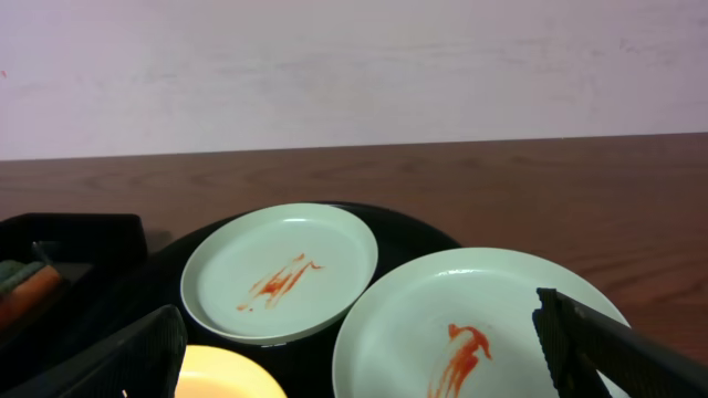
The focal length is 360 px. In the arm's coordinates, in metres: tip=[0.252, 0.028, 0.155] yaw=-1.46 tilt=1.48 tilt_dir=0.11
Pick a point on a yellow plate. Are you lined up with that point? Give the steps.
Yellow plate: pixel (219, 375)
Where the gripper would land if lowered straight down: below the picture
Gap right in the picture ≈ -0.108 m
Gap up in the picture ≈ 0.094 m
Picture right, in the arm's axes = (cos(yaw), sin(yaw)) = (cos(-1.46), sin(-1.46)) = (0.111, -0.994)
Picture up, in the arm's axes = (-sin(yaw), cos(yaw)) = (0.994, 0.111)
Move = gap right · picture right + gap up · picture up = -0.108 · (0.111, -0.994) + 0.094 · (0.994, 0.111) = (0.081, 0.118) m
New position = tip + move = (0.252, 0.028) + (0.081, 0.118) = (0.333, 0.146) m
Distance to move = √(0.081² + 0.118²) = 0.143 m
Lined up (within 0.02 m)? 0.143 ≥ 0.02, so no
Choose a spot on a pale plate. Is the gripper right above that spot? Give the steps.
Pale plate: pixel (305, 241)
Where the gripper would land if lowered straight down: below the picture
Gap right in the picture ≈ -0.063 m
Gap up in the picture ≈ 0.253 m
Picture right, in the arm's axes = (cos(yaw), sin(yaw)) = (cos(-1.46), sin(-1.46)) = (0.111, -0.994)
Picture up, in the arm's axes = (-sin(yaw), cos(yaw)) = (0.994, 0.111)
Move = gap right · picture right + gap up · picture up = -0.063 · (0.111, -0.994) + 0.253 · (0.994, 0.111) = (0.244, 0.091) m
New position = tip + move = (0.252, 0.028) + (0.244, 0.091) = (0.496, 0.119) m
Distance to move = √(0.244² + 0.091²) = 0.260 m
Lined up (within 0.02 m)? 0.260 ≥ 0.02, so no
